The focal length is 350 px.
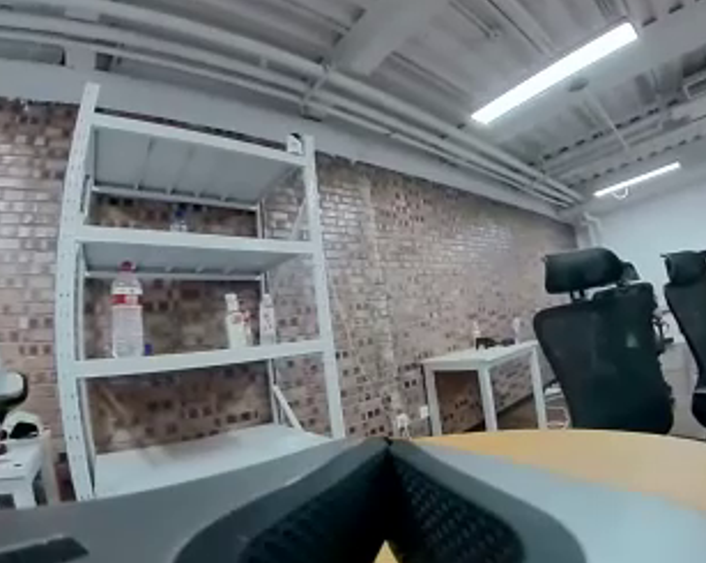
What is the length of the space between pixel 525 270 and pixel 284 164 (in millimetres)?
2987

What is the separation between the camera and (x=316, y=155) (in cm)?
223.2

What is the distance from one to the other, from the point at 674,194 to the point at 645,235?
637mm

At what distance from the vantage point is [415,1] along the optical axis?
4.762 ft

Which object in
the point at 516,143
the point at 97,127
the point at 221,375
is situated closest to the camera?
the point at 97,127

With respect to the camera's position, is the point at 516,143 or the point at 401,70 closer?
the point at 401,70

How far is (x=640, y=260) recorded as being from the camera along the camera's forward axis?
3459mm

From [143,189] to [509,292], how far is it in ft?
10.12

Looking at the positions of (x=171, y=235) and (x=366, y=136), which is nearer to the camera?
(x=171, y=235)

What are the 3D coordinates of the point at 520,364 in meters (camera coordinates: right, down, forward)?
(1.595, 0.815, 3.057)

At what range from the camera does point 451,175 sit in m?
3.01

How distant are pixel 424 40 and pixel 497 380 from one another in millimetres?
2726

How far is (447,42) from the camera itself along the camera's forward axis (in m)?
1.98

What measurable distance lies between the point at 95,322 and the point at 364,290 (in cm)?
149.8

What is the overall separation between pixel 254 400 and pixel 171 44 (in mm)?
1819

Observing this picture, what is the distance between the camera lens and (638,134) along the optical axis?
2.74 m

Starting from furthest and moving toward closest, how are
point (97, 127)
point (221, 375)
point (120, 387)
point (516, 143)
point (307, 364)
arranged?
point (516, 143) > point (307, 364) > point (221, 375) > point (120, 387) > point (97, 127)

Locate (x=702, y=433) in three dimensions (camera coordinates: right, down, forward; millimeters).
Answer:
(2235, 1041, 1503)

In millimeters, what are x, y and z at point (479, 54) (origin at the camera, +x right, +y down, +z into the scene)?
(855, -1619, 2072)

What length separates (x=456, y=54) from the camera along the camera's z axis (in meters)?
2.08

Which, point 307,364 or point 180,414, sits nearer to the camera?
point 180,414

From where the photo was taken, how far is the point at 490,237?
3209mm

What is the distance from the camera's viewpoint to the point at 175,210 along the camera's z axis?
167.0 cm
